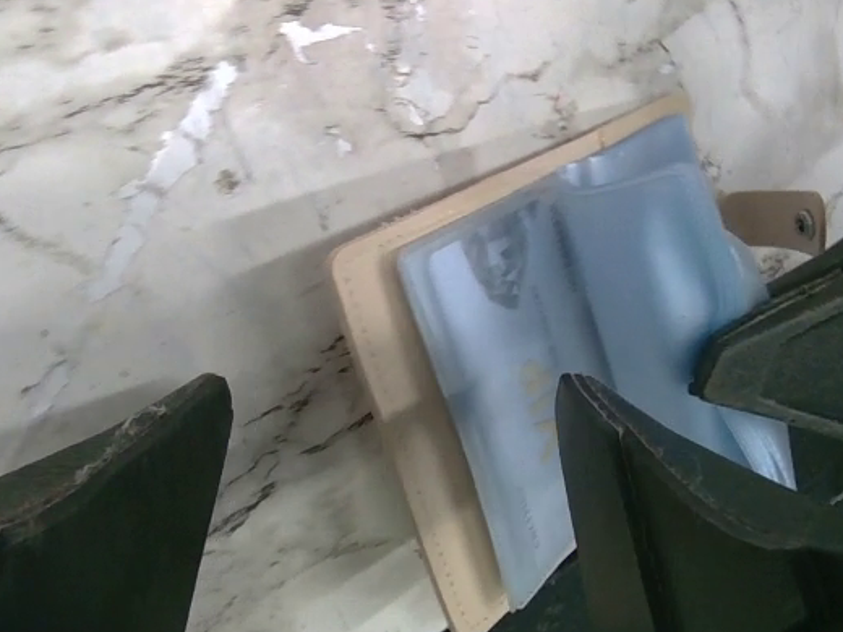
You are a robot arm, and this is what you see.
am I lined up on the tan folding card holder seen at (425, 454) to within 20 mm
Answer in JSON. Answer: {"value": false}
